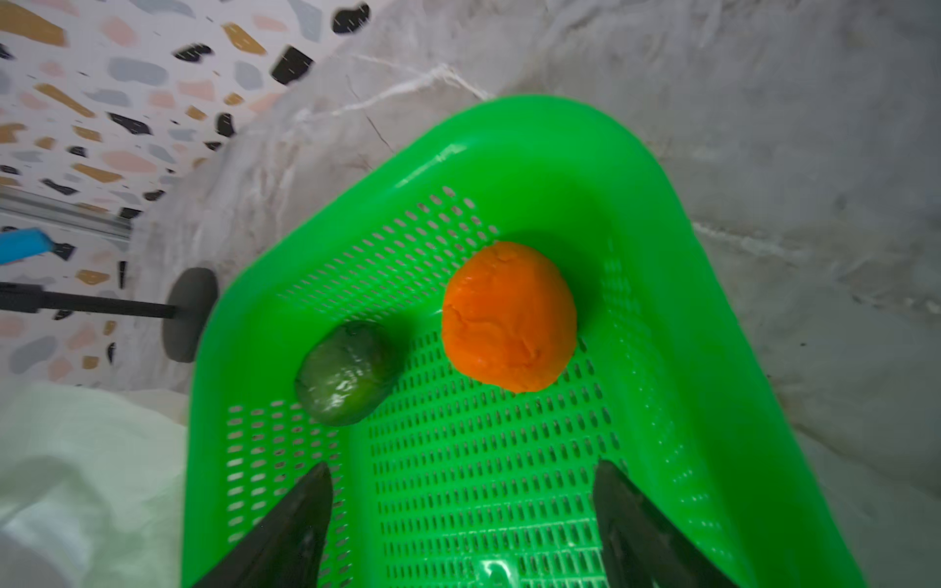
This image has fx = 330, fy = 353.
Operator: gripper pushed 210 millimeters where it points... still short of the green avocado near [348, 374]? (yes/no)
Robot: No.
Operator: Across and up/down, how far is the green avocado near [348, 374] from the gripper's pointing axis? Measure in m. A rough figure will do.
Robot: 0.07 meters left, 0.04 meters down.
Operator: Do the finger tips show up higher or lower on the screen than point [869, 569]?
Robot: Higher.
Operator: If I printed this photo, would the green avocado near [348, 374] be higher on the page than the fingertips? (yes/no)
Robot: Yes.
